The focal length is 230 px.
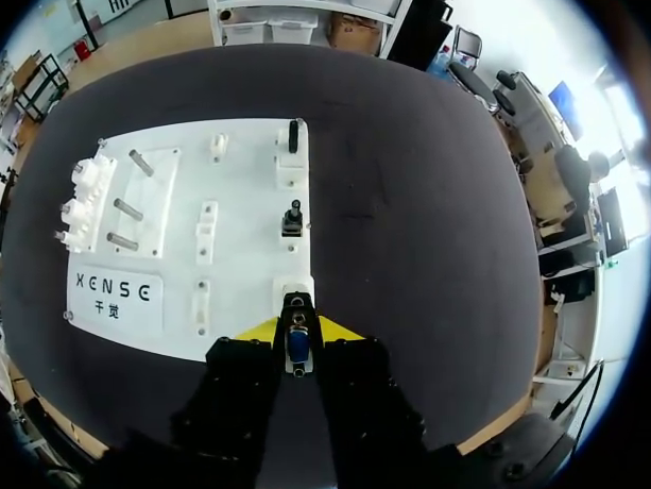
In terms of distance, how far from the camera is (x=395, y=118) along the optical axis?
10.76 inches

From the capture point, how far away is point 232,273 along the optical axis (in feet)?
0.592

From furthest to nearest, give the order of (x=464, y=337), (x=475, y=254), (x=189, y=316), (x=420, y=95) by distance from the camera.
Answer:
(x=420, y=95), (x=475, y=254), (x=464, y=337), (x=189, y=316)

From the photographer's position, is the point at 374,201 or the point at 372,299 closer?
the point at 372,299

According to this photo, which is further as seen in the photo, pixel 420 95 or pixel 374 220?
pixel 420 95

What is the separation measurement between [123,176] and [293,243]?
8.54 inches

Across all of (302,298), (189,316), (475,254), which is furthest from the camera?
(475,254)

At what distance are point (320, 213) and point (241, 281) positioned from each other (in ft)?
0.319

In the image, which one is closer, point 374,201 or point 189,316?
point 189,316

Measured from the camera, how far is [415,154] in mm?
264

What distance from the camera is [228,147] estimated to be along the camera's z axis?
20.4 cm

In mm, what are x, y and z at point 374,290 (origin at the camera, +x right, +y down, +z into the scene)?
(47, 44, 211)

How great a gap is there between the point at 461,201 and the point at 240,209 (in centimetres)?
27.5

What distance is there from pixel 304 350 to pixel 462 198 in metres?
0.285

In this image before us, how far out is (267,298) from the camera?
18.3 centimetres

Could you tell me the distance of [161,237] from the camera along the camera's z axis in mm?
168

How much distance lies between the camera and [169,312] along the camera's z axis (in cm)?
15.9

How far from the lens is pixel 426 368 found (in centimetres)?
20.5

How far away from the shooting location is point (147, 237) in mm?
162

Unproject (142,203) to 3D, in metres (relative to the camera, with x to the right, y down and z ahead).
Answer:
(-0.181, -0.040, 0.167)

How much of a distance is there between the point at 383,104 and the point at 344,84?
6.5 cm

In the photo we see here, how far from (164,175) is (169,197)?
0.086 feet

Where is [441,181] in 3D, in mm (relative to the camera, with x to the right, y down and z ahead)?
(155, -82, 263)
